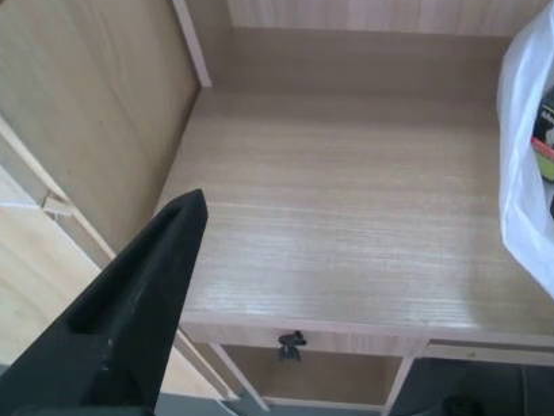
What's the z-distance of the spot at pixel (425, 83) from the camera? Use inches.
24 in.
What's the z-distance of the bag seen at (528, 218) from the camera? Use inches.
15 in.
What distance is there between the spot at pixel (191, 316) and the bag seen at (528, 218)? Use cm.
33 cm.
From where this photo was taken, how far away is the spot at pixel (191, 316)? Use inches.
18 in.
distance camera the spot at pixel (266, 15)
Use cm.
70 cm.
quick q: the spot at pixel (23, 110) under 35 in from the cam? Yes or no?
Yes.
